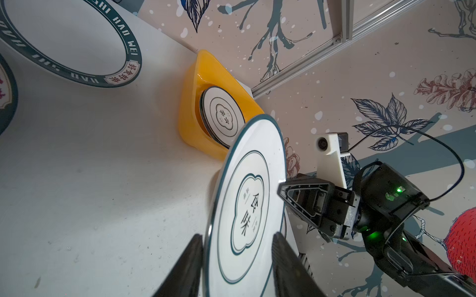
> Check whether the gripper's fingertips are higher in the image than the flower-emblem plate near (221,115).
No.
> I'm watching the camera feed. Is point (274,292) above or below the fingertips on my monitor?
In the image, point (274,292) is below the fingertips.
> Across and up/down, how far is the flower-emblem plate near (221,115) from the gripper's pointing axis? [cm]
Shift 3.9 centimeters to the left and 5.8 centimeters down.
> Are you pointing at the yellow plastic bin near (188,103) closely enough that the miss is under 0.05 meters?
no
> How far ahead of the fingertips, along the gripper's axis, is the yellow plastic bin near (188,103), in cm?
26.8 centimeters from the fingertips.
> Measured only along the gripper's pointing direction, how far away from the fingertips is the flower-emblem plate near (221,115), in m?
The flower-emblem plate near (221,115): 0.404 meters.
